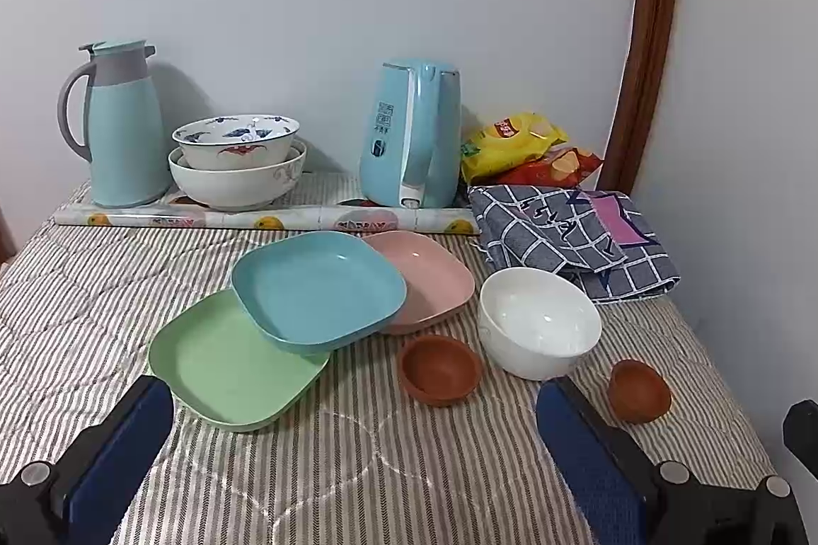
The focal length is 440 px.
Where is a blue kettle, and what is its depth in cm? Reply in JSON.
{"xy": [412, 151], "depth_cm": 49.6}
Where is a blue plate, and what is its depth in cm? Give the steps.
Pixel: (318, 292)
Endpoints: (252, 318), (386, 259)
Span in pixels = √((386 - 252)² + (318 - 259)²) = 146 px
Physical span ≈ 13.6 cm
Distance from the camera = focal length × physical span / span in pixels = 440 × 13.6 / 146 = 41.0 cm
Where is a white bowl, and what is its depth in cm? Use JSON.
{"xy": [538, 324], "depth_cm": 40.8}
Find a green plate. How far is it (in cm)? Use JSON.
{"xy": [231, 375], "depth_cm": 35.5}
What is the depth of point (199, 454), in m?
0.290
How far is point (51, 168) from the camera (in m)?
0.662
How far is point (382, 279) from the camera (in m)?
0.401
